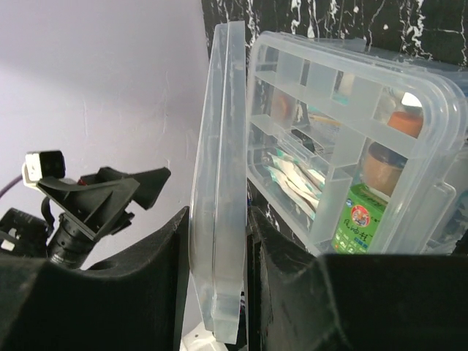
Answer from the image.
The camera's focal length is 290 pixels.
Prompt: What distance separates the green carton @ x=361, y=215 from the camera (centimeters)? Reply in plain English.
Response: The green carton @ x=361, y=215 appears at a camera distance of 19.2 cm.

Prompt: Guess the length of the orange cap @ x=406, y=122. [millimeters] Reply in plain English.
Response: Measured end to end, the orange cap @ x=406, y=122 is approximately 16 mm.

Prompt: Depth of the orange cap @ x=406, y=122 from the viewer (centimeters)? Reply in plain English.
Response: From the lens, the orange cap @ x=406, y=122 is about 15.0 cm away.

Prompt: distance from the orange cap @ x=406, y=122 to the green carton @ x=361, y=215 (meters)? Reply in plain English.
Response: The direct distance between the orange cap @ x=406, y=122 and the green carton @ x=361, y=215 works out to 0.069 m.

